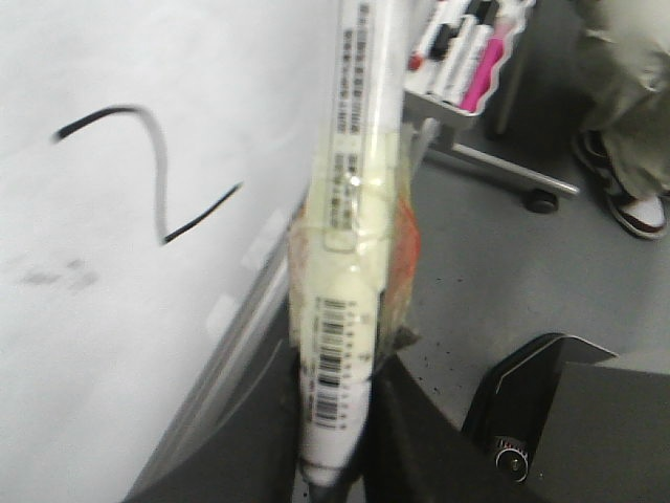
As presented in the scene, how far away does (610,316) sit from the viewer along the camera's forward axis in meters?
1.082

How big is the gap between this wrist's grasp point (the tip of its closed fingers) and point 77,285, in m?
0.125

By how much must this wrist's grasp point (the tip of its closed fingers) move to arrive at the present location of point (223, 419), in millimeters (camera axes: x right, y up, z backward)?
(-54, -58, -133)

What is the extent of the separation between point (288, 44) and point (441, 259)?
945 millimetres

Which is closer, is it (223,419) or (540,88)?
(223,419)

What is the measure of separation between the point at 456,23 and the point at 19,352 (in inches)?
18.42

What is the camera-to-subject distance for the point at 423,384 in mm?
1048

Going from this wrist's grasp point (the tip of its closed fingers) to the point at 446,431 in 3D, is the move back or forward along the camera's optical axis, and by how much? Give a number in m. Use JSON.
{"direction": "back", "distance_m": 0.038}

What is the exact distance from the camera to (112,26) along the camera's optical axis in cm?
19.3

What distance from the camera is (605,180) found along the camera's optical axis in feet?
3.821

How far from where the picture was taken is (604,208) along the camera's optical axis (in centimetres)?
117.6

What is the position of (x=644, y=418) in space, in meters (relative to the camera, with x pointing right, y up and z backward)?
(0.364, -0.221, -0.614)

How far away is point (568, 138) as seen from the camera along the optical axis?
1.241m

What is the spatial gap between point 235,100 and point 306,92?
0.044 meters

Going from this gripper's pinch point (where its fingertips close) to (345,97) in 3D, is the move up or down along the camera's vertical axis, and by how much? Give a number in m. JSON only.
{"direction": "up", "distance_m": 0.055}

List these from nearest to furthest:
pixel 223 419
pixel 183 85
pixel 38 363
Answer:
pixel 38 363, pixel 183 85, pixel 223 419

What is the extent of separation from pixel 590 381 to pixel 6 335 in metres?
0.772

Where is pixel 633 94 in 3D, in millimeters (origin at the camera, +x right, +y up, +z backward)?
(489, 222, -855)

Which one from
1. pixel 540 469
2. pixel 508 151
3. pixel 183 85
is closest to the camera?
pixel 183 85

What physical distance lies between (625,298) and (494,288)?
0.267m

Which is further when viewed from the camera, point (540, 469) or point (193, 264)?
point (540, 469)

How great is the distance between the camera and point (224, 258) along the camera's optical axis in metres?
0.241

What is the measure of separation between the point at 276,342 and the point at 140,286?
0.085m

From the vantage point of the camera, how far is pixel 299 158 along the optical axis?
266 millimetres

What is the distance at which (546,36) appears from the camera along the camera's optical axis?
1.361 meters

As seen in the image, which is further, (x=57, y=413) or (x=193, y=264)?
(x=193, y=264)

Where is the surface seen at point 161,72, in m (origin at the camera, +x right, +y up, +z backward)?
(-0.070, 0.063, -0.208)
